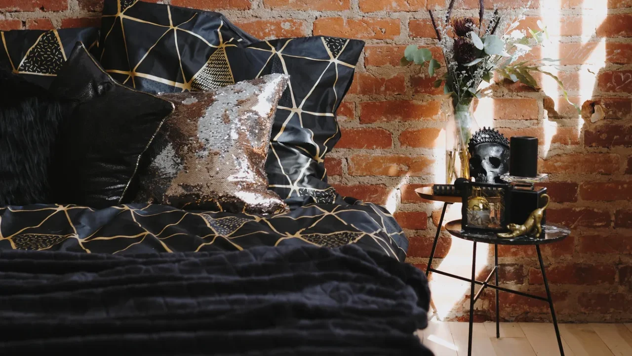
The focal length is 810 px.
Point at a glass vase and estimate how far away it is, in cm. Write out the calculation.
Location: (458, 142)
Opposite edges: (453, 182), (462, 104)
Size in the image = sqrt((462 - 453)**2 + (182 - 104)**2) = 79 px
Real size ~ 22.1 cm
Distance = focal length * real size / size in the image = 810 * 22.1 / 79 = 226.6 cm
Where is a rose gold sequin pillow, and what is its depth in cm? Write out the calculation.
Location: (215, 150)
Opposite edges: (162, 203), (287, 76)
Size in the image = sqrt((287 - 162)**2 + (203 - 76)**2) = 178 px
Real size ~ 42.3 cm
Distance = focal length * real size / size in the image = 810 * 42.3 / 178 = 192.5 cm
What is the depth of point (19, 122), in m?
1.890
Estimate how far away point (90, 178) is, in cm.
189.4
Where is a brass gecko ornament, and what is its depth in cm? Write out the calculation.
Location: (528, 224)
Opposite edges: (503, 238), (550, 200)
Size in the image = sqrt((550 - 503)**2 + (238 - 200)**2) = 60 px
Real size ~ 14.7 cm
Distance = focal length * real size / size in the image = 810 * 14.7 / 60 = 198.4 cm
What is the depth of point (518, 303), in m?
2.501
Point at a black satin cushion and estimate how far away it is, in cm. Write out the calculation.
Location: (101, 133)
Opposite edges: (85, 47), (94, 206)
Size in the image = sqrt((94 - 85)**2 + (206 - 47)**2) = 159 px
Real size ~ 37.3 cm
Distance = focal length * real size / size in the image = 810 * 37.3 / 159 = 190.0 cm
